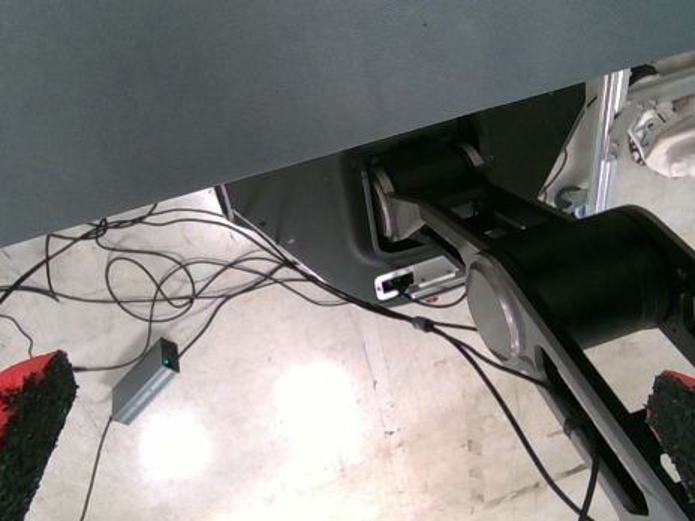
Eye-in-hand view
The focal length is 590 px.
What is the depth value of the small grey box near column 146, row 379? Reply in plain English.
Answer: Roughly 1.302 meters from the viewpoint.
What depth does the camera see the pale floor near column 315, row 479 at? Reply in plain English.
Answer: The depth is 1.815 meters.
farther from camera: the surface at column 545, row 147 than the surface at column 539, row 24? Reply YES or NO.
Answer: YES.
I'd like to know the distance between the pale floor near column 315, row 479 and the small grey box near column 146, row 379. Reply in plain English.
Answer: My estimate is 0.747 meters.
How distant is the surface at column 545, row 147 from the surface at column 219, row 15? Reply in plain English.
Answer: Just about 0.811 meters.
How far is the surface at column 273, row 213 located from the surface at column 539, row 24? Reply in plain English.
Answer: I'd say 0.686 meters.
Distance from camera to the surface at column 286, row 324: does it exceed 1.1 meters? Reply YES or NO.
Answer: YES.
